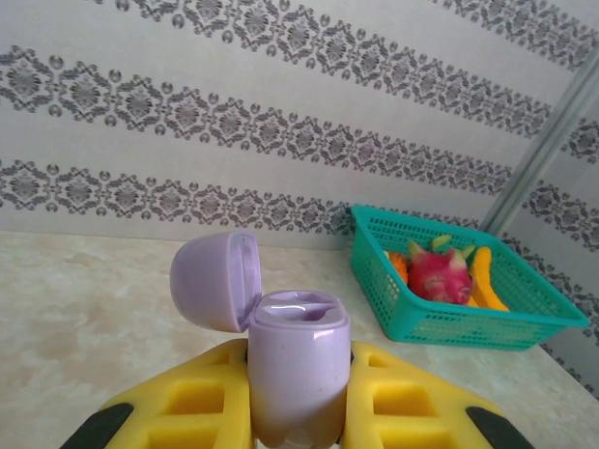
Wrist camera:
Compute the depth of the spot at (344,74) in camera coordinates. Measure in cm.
Around 55.3 centimeters

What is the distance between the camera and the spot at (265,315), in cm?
Around 7.5 centimeters

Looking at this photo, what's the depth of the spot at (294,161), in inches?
Around 23.7 inches

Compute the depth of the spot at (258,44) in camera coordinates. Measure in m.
Around 0.487 meters

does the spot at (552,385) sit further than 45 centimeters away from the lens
Yep

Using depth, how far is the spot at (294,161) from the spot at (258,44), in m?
Around 0.181 meters

